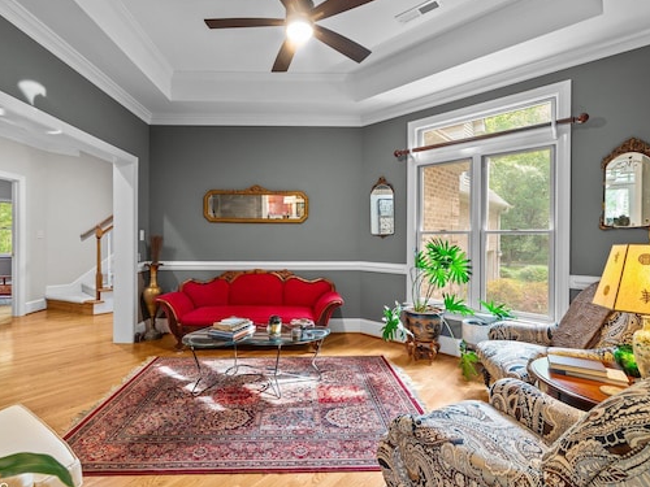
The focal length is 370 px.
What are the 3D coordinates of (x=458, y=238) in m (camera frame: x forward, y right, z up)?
(4.07, 1.42, 0.06)

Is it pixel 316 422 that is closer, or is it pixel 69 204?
pixel 316 422

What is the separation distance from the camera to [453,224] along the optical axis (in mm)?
4113

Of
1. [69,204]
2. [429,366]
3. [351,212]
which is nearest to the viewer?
[429,366]

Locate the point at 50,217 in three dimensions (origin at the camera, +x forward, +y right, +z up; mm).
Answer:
(6164, -4722, 447)

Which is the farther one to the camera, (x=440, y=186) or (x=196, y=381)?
(x=440, y=186)

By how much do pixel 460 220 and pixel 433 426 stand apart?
2962 mm

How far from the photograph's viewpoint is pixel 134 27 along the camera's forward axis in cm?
316

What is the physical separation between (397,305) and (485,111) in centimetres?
227

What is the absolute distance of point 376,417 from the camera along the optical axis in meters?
2.62

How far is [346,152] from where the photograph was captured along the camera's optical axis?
4826mm

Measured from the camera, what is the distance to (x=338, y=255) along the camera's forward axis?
4.88m

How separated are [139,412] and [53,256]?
5.06m

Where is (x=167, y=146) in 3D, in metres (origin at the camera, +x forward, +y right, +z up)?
(4.71, -2.05, 1.27)

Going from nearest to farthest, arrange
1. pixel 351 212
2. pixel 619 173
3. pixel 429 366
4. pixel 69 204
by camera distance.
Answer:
pixel 619 173 → pixel 429 366 → pixel 351 212 → pixel 69 204

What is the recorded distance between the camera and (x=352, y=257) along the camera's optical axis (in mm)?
4882

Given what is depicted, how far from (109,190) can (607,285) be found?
7491 mm

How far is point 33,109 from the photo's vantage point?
2.61 metres

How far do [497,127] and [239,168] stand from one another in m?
3.00

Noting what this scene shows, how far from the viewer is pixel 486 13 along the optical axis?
3152 millimetres

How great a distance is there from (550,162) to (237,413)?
132 inches

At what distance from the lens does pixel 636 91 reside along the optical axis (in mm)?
2942
